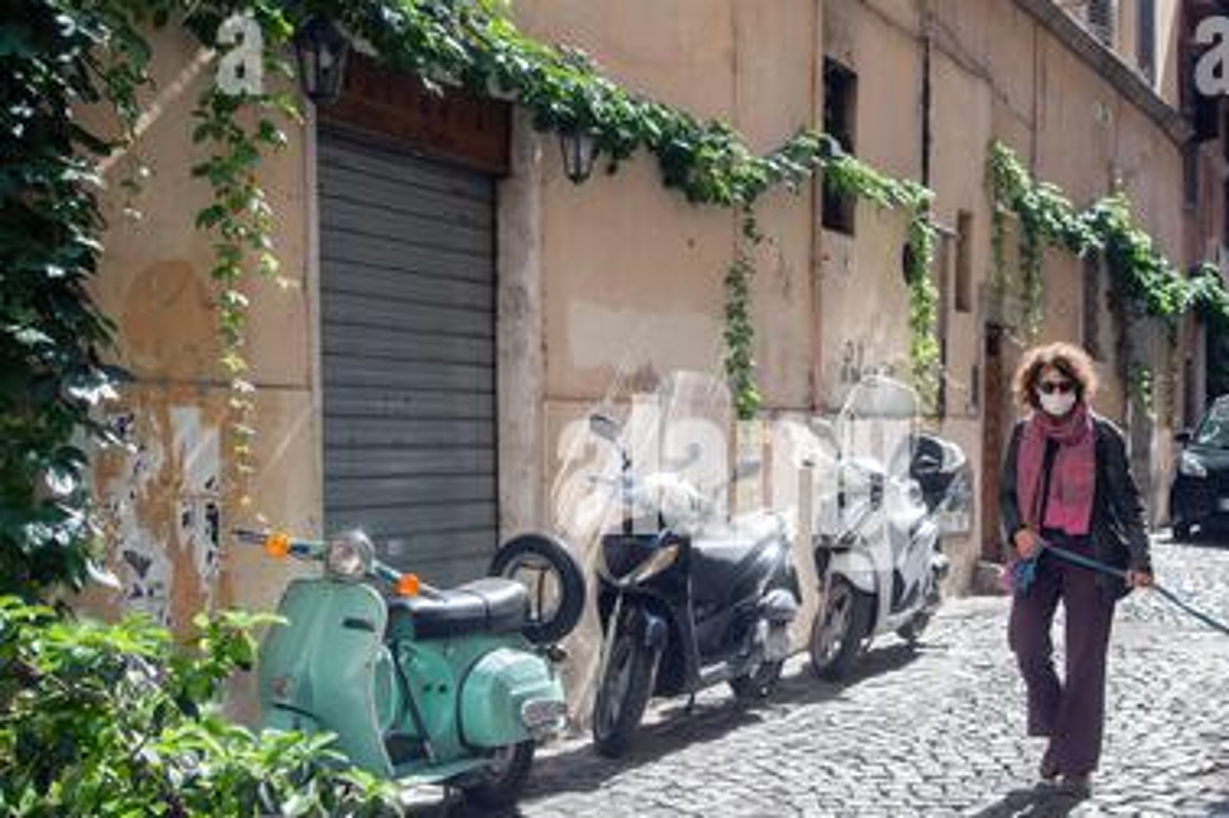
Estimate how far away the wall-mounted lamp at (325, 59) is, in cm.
582.0
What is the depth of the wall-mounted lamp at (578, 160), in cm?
753.9
